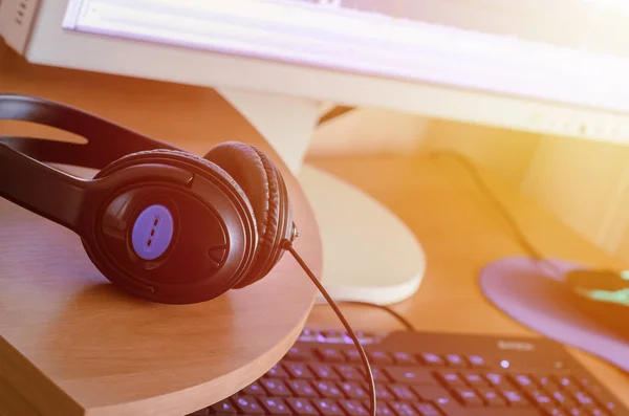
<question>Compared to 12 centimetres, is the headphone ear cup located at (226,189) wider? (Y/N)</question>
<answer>N.</answer>
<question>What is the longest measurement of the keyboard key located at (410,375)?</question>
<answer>3.6 centimetres.</answer>
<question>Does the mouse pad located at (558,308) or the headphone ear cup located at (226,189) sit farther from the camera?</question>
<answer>The mouse pad.</answer>
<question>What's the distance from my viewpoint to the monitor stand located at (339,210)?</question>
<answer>108.4 centimetres.</answer>
